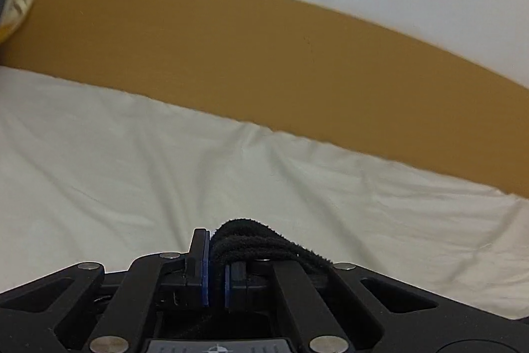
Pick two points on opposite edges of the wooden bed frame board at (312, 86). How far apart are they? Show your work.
Actual span ≈ 19.7 cm
Edge pixels: (300, 135), (333, 10)
Apparent span = sqrt((333 - 300)^2 + (135 - 10)^2) = 129 px
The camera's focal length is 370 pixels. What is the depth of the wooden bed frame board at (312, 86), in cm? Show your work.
Depth = focal length * actual span / apparent span = 370 * 19.7 / 129 = 56.5 cm
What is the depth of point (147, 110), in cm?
57.5
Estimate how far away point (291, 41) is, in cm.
52.8
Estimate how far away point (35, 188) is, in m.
0.356
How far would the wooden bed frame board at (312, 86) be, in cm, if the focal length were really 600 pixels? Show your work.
Depth = focal length * actual span / apparent span = 600 * 19.7 / 129 = 91.6 cm
